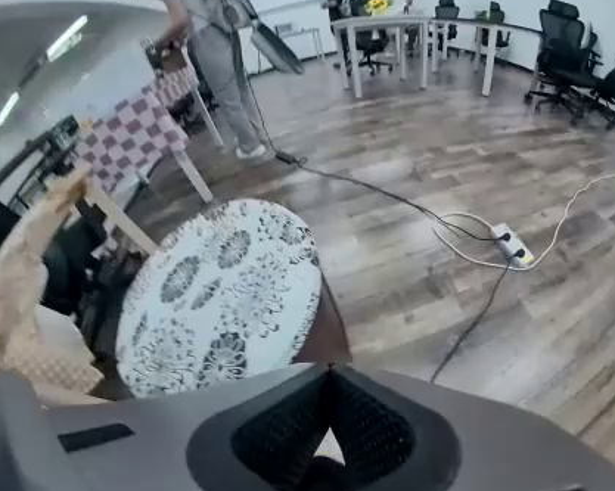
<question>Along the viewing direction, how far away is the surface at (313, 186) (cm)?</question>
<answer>I'd estimate 123.8 centimeters.</answer>
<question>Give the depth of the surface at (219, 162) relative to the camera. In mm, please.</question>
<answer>1836 millimeters.</answer>
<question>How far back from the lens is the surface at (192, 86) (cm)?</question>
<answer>That's 151.5 centimeters.</answer>
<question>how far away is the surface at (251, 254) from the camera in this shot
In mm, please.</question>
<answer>I'd say 384 millimeters.</answer>
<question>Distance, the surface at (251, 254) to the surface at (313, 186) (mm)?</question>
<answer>Roughly 931 millimeters in a straight line.</answer>
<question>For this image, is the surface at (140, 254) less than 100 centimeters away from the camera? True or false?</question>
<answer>false</answer>
